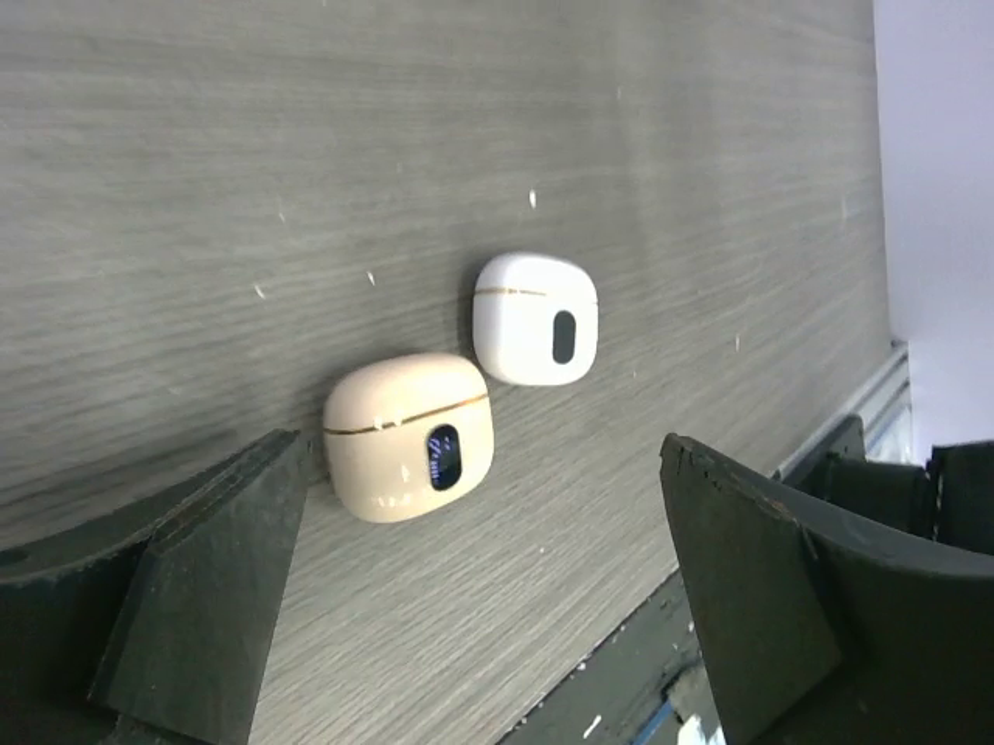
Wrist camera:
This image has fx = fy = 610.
Tell me whether the cream charging case @ (409, 427) is left or right of the end effector.
Answer: Looks like left.
how far do I still have to push forward to be even with the cream charging case @ (409, 427)
Answer: That'd be 1.0 cm.
